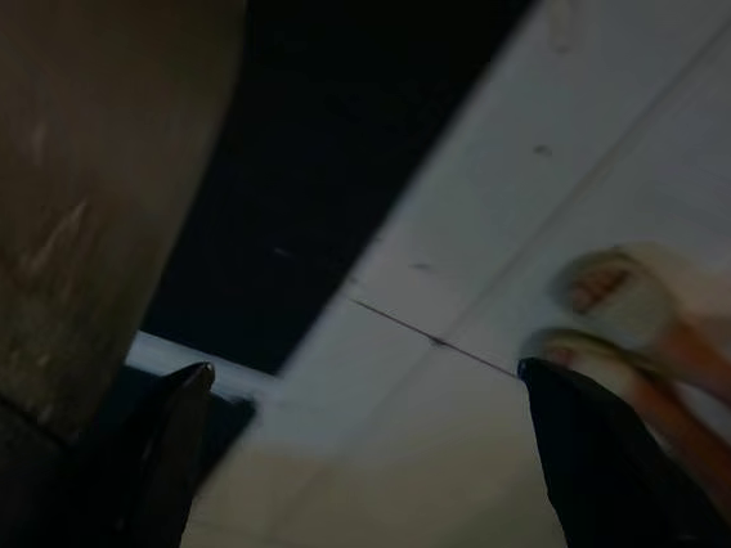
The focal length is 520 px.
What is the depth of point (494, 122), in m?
0.64
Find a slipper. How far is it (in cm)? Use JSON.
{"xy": [641, 295], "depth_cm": 73.2}
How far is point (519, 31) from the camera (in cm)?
55.9
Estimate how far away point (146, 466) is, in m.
0.08
